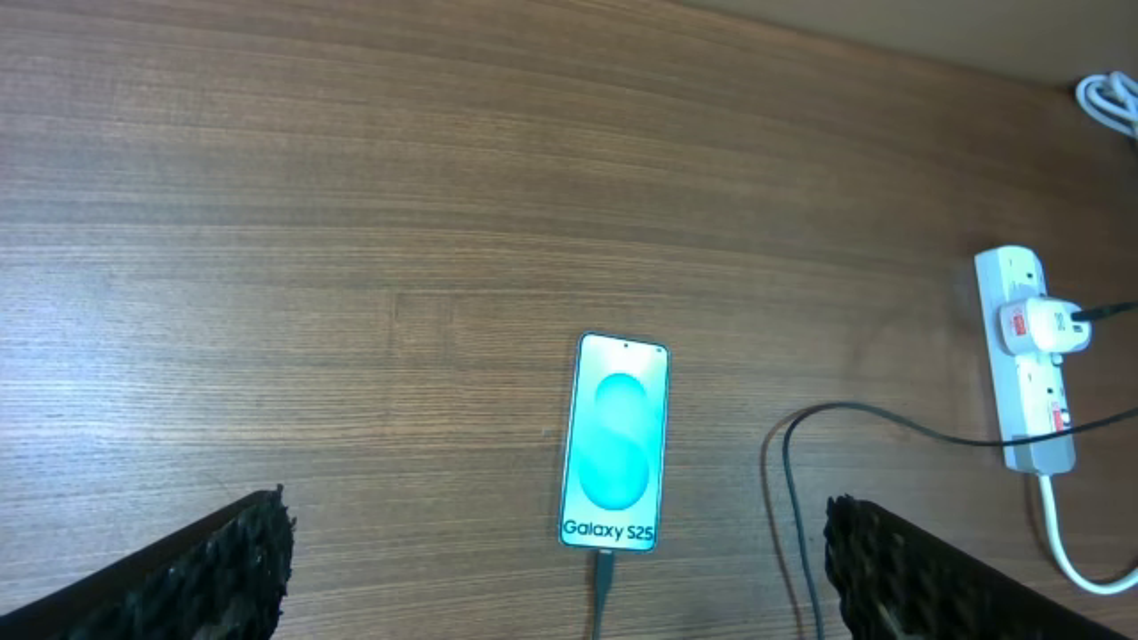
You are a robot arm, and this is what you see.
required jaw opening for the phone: 70 millimeters
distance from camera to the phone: 408 millimeters
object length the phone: 144 millimeters
